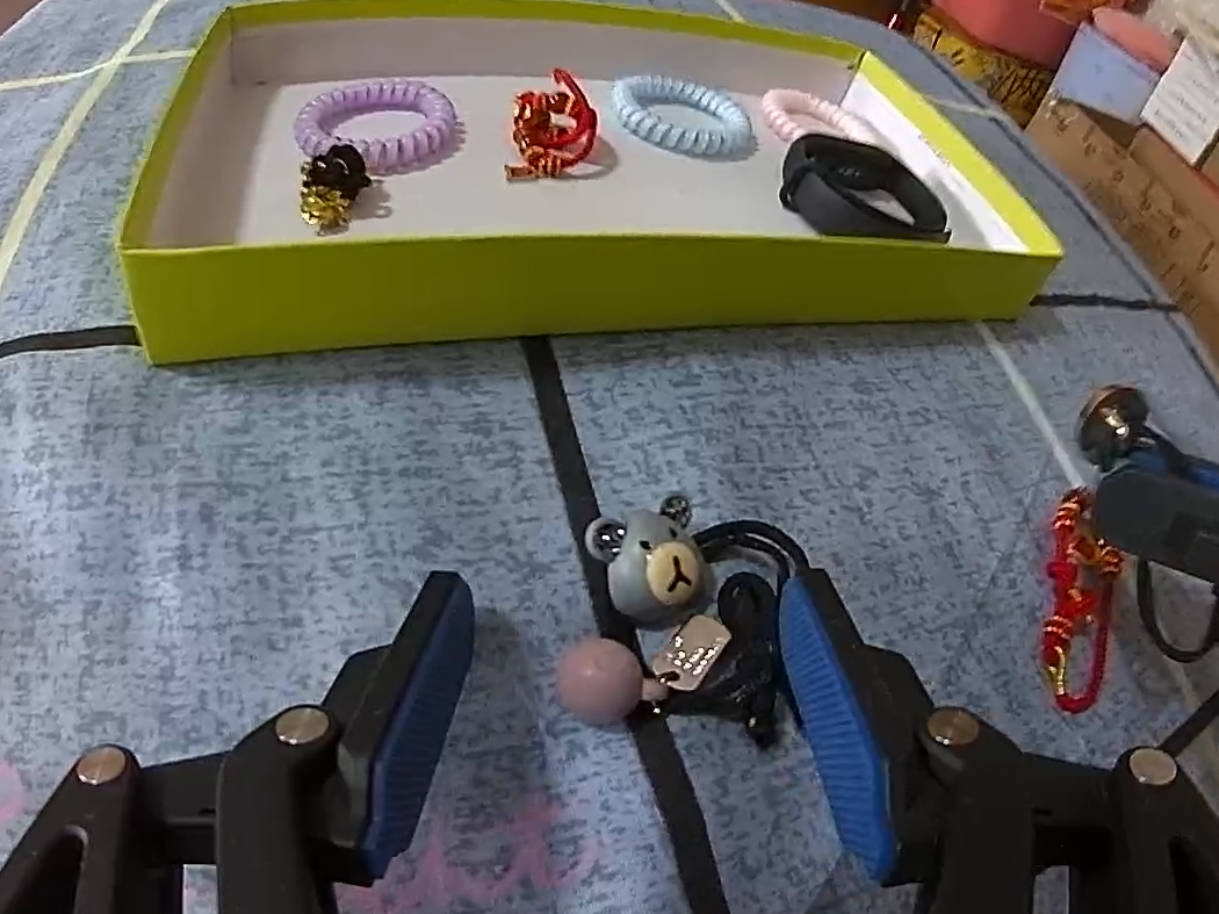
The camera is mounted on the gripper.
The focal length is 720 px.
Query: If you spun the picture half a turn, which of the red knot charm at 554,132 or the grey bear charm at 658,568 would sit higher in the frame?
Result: the grey bear charm
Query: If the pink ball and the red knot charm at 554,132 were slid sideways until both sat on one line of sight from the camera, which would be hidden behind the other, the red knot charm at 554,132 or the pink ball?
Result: the red knot charm
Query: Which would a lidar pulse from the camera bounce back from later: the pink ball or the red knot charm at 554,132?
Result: the red knot charm
